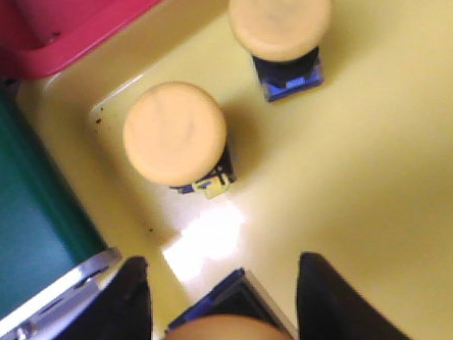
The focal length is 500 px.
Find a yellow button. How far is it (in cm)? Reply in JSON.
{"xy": [174, 128], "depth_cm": 18.5}
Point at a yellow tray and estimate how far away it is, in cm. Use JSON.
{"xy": [403, 170], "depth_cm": 24.6}
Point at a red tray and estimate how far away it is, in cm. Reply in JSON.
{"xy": [36, 15], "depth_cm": 27.8}
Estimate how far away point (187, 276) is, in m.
0.25
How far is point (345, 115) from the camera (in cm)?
25.2
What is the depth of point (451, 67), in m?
0.25
